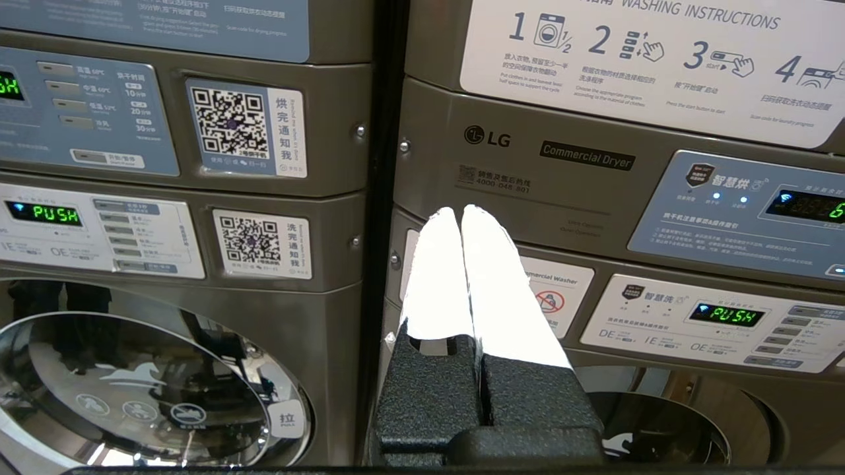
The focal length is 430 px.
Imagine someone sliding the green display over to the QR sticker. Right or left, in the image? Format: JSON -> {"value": "left"}
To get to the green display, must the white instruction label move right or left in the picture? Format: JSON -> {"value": "right"}
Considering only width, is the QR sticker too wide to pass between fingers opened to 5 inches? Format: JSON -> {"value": false}
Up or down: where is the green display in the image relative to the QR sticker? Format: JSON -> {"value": "down"}
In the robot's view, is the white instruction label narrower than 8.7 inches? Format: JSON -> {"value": true}
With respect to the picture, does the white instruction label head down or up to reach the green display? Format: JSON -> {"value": "down"}
